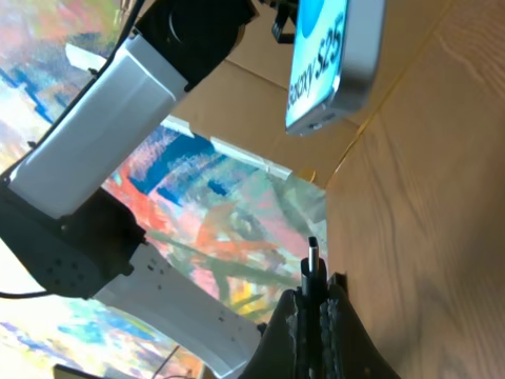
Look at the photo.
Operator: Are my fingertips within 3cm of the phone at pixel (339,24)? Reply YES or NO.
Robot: NO.
